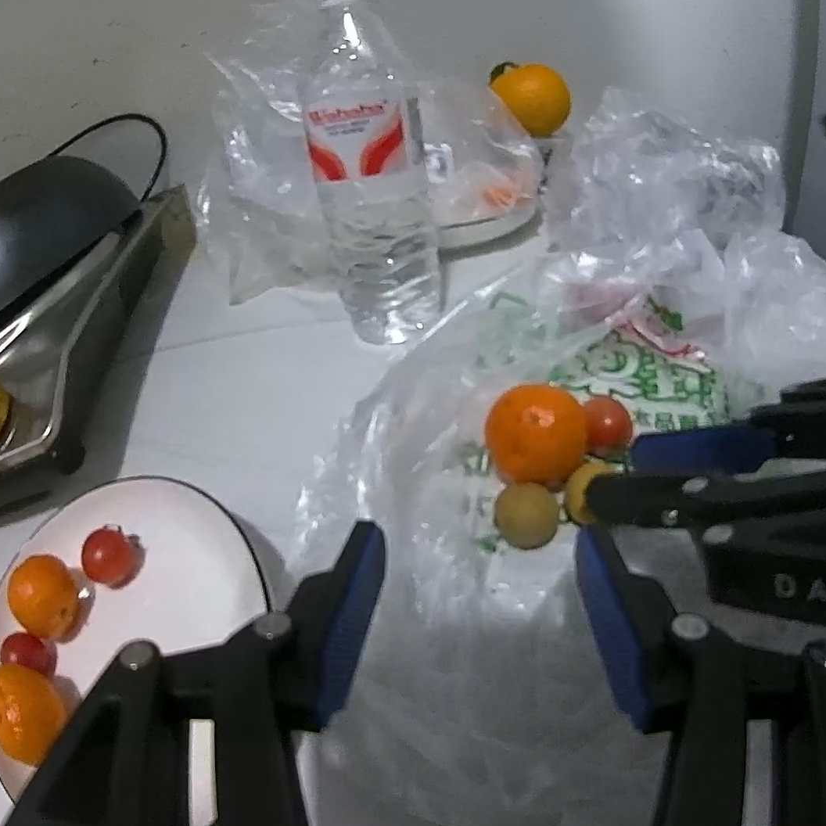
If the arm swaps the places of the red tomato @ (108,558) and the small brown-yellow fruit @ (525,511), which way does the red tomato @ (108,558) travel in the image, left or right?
Right.
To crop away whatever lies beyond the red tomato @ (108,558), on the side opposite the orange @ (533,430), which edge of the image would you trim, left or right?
Left.
